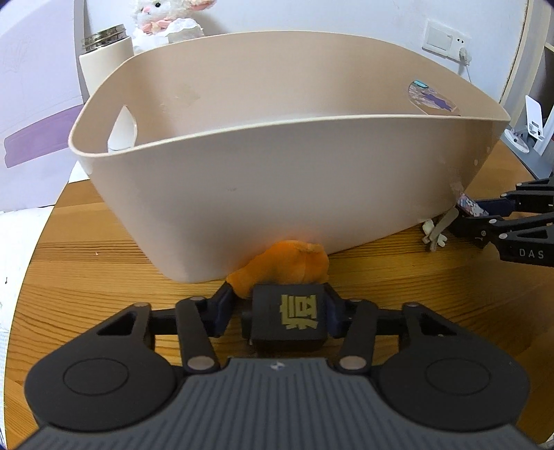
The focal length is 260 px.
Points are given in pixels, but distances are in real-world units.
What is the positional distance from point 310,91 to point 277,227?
21.8 cm

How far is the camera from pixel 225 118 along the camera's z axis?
0.267m

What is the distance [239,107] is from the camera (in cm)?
26.3

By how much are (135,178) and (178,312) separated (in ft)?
0.168

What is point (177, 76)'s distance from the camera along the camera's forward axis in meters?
0.211

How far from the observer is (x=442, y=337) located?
0.204 ft

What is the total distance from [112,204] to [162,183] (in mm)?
33

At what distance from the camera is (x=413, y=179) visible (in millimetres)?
128

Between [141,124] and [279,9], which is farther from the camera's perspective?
[279,9]

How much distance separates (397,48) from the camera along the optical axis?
8.82 inches

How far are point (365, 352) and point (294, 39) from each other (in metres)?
0.280

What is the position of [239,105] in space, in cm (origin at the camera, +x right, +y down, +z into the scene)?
(-4.1, -13.2, 26.1)

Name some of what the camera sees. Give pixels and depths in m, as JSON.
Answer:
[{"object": "plush toy", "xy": [287, 262], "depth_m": 0.132}]

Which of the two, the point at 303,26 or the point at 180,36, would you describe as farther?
the point at 303,26

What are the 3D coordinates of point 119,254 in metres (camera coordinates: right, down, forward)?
(-0.128, 0.024, 0.181)

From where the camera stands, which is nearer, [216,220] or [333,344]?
[216,220]

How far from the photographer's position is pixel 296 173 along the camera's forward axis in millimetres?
98

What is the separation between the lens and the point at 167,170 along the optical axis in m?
0.080
